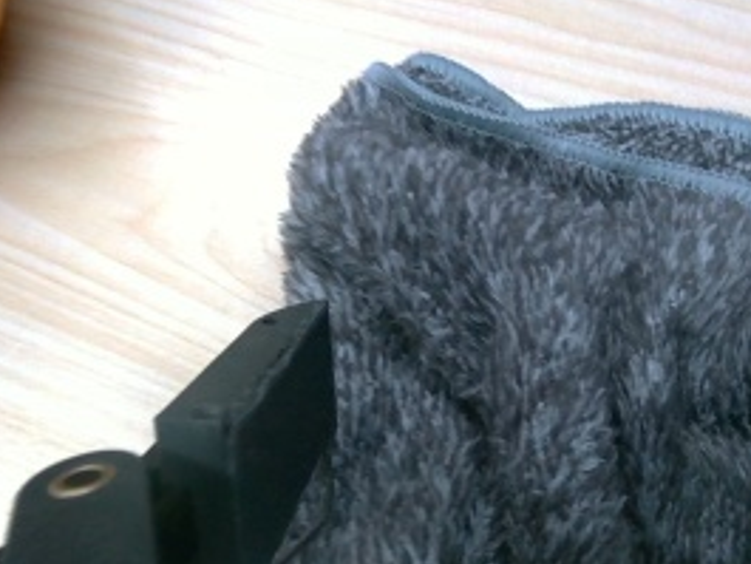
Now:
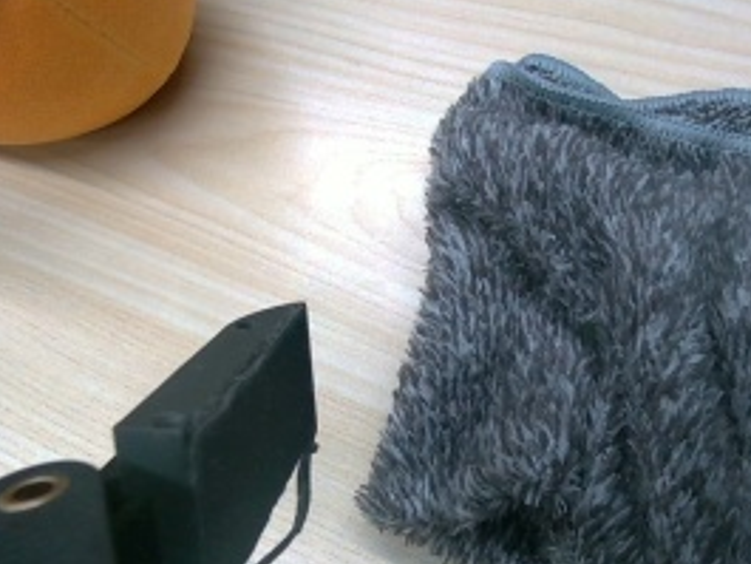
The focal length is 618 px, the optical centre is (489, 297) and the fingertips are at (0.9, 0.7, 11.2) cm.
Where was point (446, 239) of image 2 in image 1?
[302, 291]
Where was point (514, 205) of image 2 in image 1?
[380, 254]
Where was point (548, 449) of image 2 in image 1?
out of view
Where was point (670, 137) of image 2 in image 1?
[576, 161]
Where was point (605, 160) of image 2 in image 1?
[490, 198]
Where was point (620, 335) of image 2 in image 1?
[503, 425]
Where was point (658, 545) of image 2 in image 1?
out of view
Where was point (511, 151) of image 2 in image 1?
[377, 185]
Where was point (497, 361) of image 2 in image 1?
[361, 447]
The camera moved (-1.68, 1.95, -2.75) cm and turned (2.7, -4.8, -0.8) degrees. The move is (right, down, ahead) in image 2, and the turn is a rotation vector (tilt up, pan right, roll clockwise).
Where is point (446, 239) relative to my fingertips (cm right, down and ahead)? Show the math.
In image 1: (302, 291)
Lens distortion: small
Without the rotation = (302, 291) rotated by (-2.7, 4.8, 0.8) degrees = (357, 318)
Parallax in x = 357 − 446 = -89 px
Pixels from centre = 357 − 489 = -132 px
Depth = (focal length × move right − pixels from centre × move ahead) ÷ parallax = (618 × (-1.68) − (-132) × (-2.75)) ÷ (-89) = (-1038.24 − 363) ÷ (-89) = -1401.24 ÷ (-89) = 15.7 cm
Right of the camera = (x − centre x) × depth ÷ focal length = (446 − 489) × 15.7 ÷ 618 = -1.1 cm
Down from the camera = (y − centre y) × depth ÷ focal length = (239 − 297) × 15.7 ÷ 618 = -1.5 cm
From the fingertips = (right, down, depth) − fingertips = (-1.1, -1.5, 15.7) − (0.9, 0.7, 11.2) = (-2.0, -2.2, 4.5) cm
Would closing now pinch that exact spot? no
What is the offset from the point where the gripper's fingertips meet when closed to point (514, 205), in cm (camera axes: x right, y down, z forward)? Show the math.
In image 1: (380, 254)
Lens distortion: small
Without the rotation = (380, 254) rotated by (-2.7, 4.8, 0.8) degrees = (433, 282)
Parallax in x = 433 − 514 = -81 px
Pixels from centre = 433 − 489 = -56 px
Depth = (focal length × move right − pixels from centre × move ahead) ÷ parallax = (618 × (-1.68) − (-56) × (-2.75)) ÷ (-81) = (-1038.24 − 154) ÷ (-81) = -1192.24 ÷ (-81) = 14.7 cm
Right of the camera = (x − centre x) × depth ÷ focal length = (514 − 489) × 14.7 ÷ 618 = 0.6 cm
Down from the camera = (y − centre y) × depth ÷ focal length = (205 − 297) × 14.7 ÷ 618 = -2.2 cm
From the fingertips = (right, down, depth) − fingertips = (0.6, -2.2, 14.7) − (0.9, 0.7, 11.2) = (-0.3, -2.9, 3.5) cm
Would closing now pinch that exact spot? no
